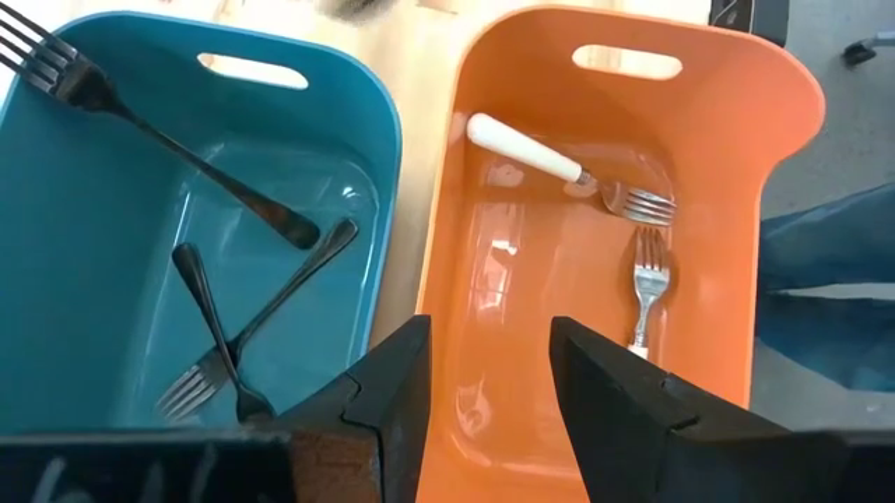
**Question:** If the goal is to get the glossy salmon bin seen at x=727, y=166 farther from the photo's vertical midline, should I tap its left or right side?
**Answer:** left

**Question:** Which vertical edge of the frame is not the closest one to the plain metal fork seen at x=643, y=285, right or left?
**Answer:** left

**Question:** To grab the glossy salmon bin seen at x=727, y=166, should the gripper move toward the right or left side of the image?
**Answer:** right

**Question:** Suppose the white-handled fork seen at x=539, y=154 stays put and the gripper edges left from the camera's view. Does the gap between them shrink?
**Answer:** no

